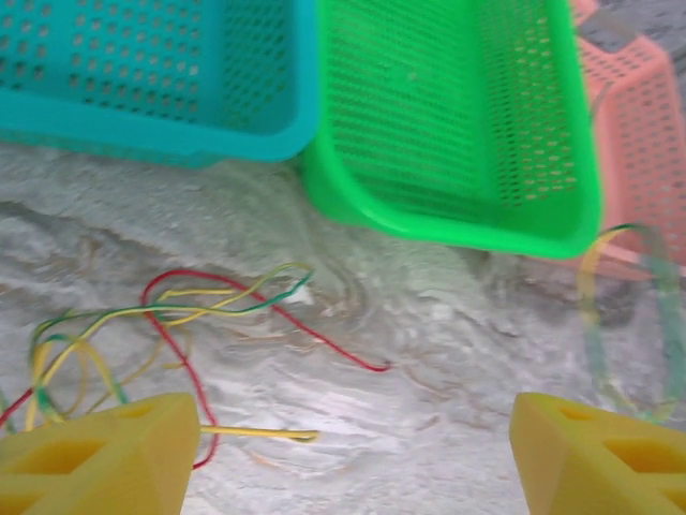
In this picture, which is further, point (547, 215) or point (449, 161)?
point (449, 161)

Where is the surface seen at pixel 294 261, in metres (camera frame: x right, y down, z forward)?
(-0.040, 0.002, 0.311)

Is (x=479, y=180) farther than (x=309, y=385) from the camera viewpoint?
Yes

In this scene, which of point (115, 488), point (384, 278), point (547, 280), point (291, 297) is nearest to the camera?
point (115, 488)

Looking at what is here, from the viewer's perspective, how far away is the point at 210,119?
297 mm

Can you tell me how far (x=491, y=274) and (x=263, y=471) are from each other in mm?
265

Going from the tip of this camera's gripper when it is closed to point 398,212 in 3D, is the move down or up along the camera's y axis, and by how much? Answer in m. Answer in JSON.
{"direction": "up", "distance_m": 0.061}

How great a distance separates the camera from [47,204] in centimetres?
24.5

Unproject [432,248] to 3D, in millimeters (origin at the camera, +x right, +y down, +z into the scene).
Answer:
(75, -9, 377)

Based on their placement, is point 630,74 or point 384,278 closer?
point 384,278

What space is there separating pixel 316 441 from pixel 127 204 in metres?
0.201

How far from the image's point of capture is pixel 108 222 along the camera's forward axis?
10.17 inches

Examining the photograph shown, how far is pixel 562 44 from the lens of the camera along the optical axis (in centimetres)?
38.3

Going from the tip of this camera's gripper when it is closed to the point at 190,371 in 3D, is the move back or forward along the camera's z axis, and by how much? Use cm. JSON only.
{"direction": "forward", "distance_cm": 16.8}

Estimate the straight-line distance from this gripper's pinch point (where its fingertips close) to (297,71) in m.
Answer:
0.187

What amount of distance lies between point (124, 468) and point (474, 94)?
0.459 m

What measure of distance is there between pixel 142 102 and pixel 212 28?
0.085 meters

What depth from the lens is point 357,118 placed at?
1.192 feet

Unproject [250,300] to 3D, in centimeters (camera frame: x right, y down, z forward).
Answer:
(-6.7, 2.9, 28.9)

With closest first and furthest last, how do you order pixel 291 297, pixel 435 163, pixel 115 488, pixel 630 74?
pixel 115 488, pixel 291 297, pixel 435 163, pixel 630 74

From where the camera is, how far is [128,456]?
6.7cm

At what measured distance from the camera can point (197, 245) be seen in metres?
0.281

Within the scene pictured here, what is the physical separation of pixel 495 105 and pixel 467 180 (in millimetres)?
90

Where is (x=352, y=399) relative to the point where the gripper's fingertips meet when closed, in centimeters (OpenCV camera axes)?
(0.2, 6.9, 21.5)

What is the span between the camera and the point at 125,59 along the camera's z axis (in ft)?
0.918

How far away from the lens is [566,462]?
71 millimetres

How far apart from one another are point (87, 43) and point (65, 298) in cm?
16.6
